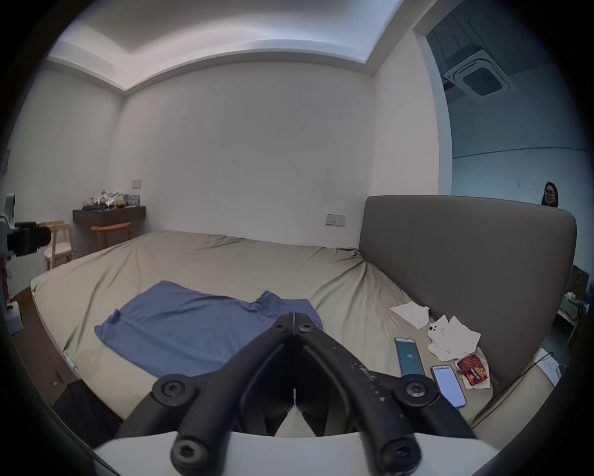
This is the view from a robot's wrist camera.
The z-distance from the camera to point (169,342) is 0.34 metres.
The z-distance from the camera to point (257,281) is 0.79 metres.
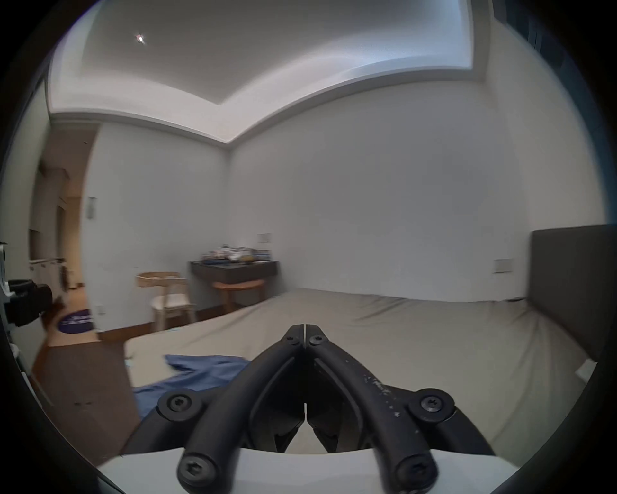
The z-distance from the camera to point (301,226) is 1.69 metres.
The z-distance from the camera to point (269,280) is 1.95 metres.
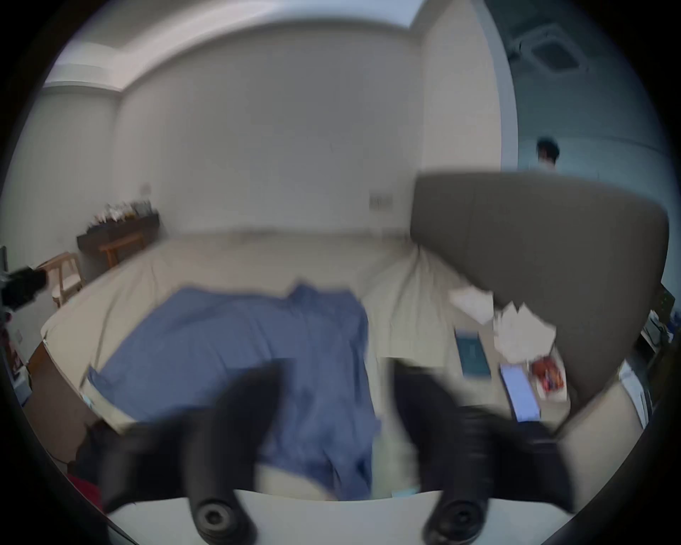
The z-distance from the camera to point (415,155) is 1.27 metres.
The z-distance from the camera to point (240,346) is 0.41 metres.
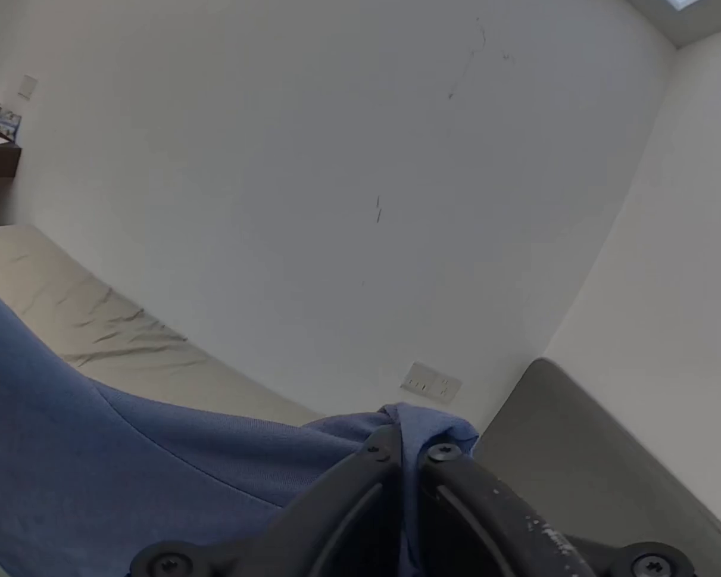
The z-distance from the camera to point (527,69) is 0.79 metres.
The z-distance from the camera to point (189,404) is 0.81 metres.
